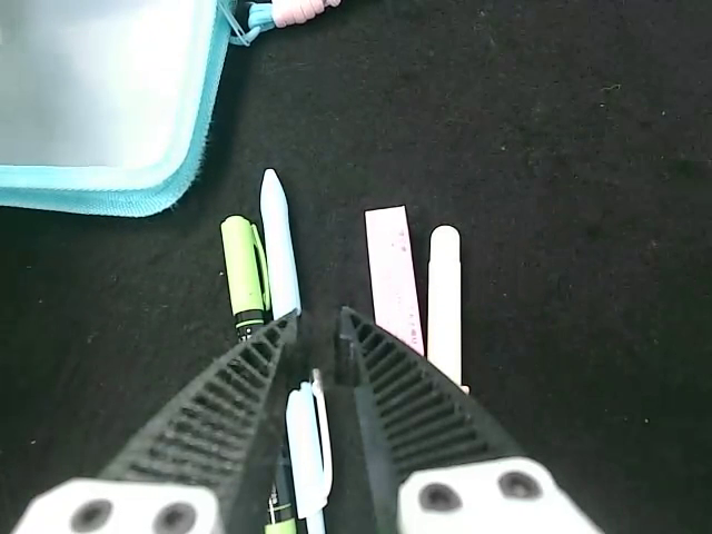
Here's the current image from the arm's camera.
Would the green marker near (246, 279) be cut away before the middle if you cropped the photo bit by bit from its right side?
no
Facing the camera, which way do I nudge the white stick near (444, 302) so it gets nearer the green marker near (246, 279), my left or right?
right
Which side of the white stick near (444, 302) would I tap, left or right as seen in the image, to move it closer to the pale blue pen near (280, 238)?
right
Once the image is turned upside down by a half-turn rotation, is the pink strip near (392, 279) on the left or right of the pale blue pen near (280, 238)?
left
